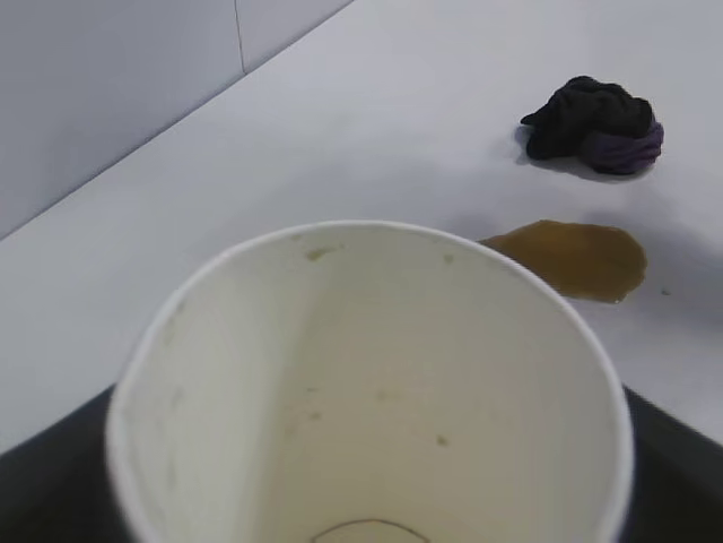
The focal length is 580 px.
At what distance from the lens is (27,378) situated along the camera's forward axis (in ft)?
0.958

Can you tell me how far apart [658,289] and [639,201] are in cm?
6.7

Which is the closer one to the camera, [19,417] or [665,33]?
[19,417]

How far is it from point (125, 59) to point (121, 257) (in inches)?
4.95

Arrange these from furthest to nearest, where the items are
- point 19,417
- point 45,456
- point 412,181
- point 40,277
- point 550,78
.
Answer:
point 550,78
point 412,181
point 40,277
point 19,417
point 45,456

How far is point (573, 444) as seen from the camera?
0.346 ft

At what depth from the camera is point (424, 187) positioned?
1.225 ft

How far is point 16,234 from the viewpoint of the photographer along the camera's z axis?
34.9 cm

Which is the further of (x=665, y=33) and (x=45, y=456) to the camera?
(x=665, y=33)

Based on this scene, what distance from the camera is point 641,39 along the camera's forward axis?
49.6 cm

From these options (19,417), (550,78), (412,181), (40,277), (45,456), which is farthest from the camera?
(550,78)

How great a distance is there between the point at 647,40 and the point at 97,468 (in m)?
0.535

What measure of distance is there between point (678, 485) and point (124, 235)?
330 mm

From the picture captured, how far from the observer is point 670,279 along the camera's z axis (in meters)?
0.322

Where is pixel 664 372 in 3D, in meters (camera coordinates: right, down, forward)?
(0.144, 0.057, 0.286)

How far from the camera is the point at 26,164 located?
33.6 centimetres

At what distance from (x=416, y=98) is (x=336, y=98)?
0.060 metres

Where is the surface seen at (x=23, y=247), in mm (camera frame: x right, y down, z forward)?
(-201, -6, 343)

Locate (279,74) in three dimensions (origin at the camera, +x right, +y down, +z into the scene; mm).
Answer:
(-70, -144, 461)

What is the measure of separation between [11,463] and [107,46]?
1.083ft

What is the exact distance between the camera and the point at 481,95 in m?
0.440

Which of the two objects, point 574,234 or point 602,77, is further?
point 602,77

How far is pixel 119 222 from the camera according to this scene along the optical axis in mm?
356
